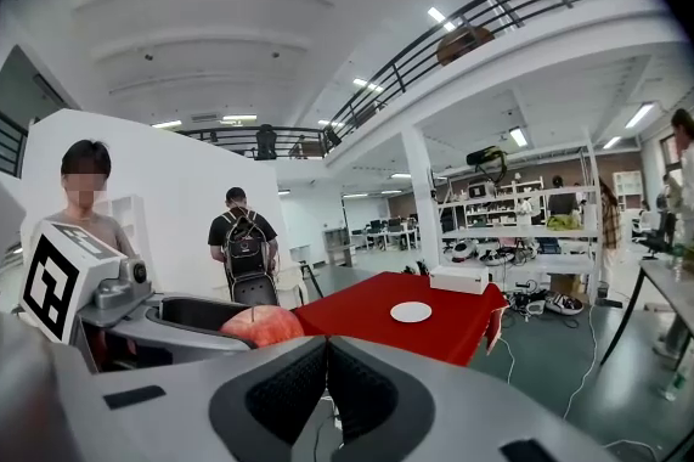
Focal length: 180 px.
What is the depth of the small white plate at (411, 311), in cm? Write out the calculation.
Real size ~ 15.6 cm
Opposite edges: (390, 312), (432, 312)
Size in pixels = 432 - 390 = 42 px
Depth = focal length * real size / size in pixels = 180 * 15.6 / 42 = 66.9 cm
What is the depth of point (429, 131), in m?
2.87
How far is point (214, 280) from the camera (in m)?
1.73
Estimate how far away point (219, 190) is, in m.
1.82
